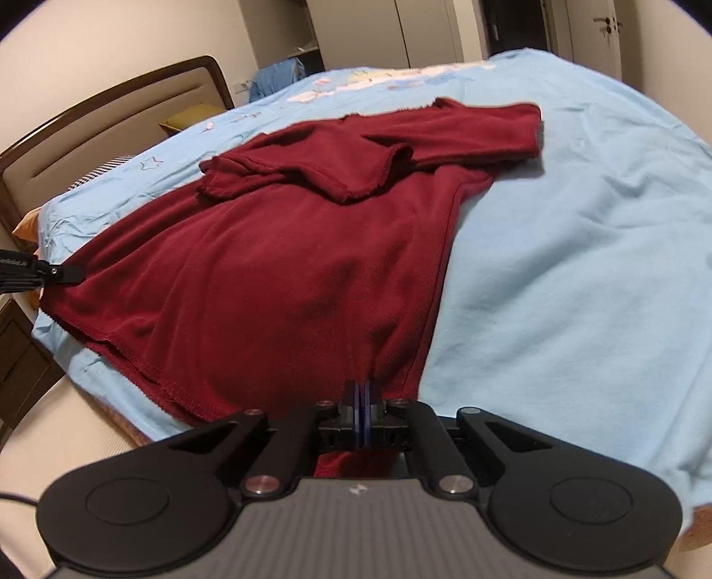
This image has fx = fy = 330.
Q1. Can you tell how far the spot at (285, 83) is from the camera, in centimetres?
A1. 231

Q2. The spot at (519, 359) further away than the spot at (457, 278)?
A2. no

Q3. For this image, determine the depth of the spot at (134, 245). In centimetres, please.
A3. 29

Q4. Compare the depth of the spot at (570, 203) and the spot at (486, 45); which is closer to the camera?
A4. spot at (570, 203)

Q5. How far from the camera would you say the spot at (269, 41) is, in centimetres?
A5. 238

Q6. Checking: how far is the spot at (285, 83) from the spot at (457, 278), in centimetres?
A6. 297

